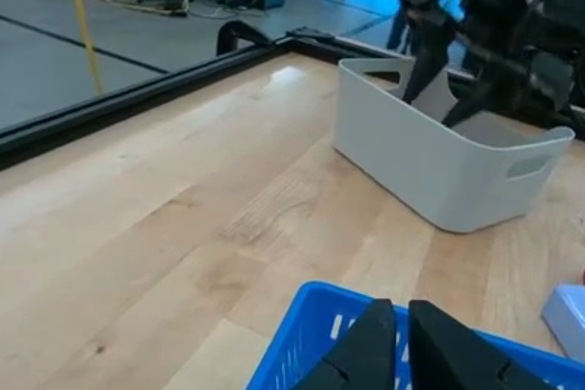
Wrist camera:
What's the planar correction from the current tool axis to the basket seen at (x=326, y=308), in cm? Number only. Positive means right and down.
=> (-2.4, 6.0)
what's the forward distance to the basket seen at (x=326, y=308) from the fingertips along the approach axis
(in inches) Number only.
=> 4.4
